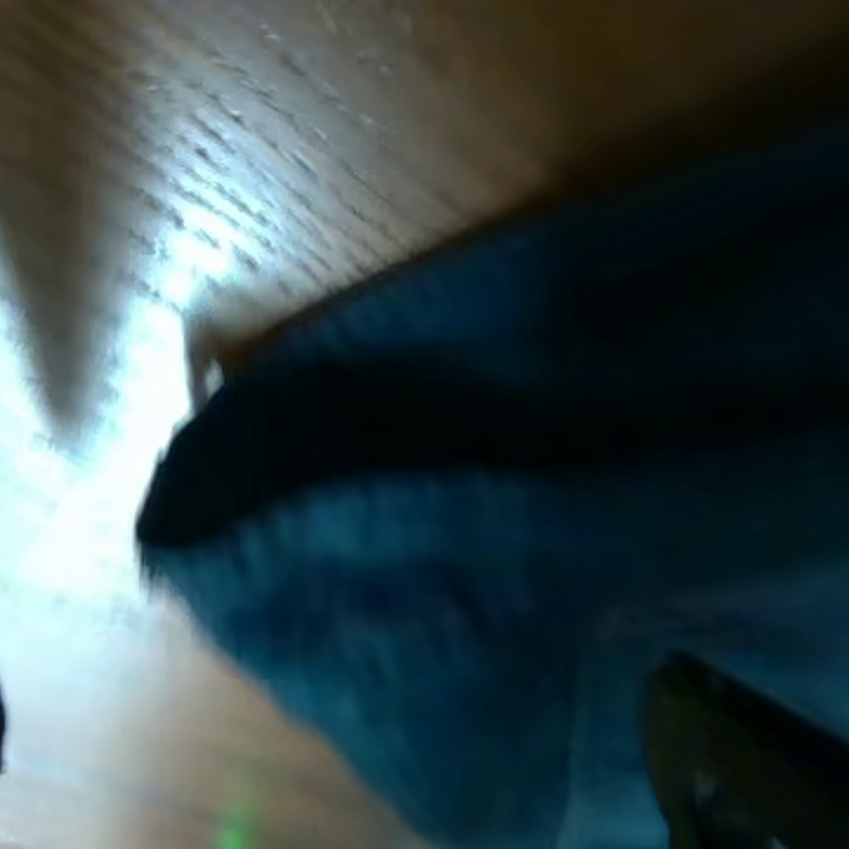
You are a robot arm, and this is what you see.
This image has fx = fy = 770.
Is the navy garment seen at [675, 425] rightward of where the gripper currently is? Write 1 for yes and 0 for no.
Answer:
1
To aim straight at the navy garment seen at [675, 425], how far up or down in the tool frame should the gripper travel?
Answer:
2.7 cm up
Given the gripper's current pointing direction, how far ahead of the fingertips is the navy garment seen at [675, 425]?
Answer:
2.3 cm
